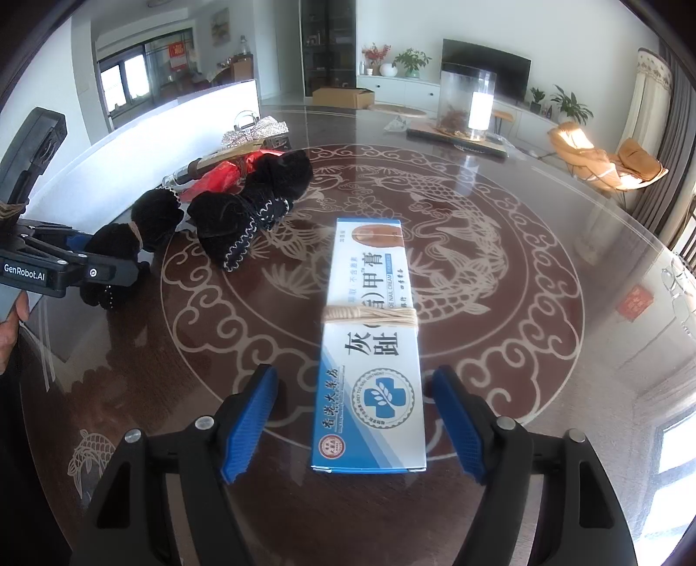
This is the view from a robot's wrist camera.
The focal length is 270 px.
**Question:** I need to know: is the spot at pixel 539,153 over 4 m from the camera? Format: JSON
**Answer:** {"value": false}

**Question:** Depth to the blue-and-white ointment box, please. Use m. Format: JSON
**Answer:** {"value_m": 0.107}

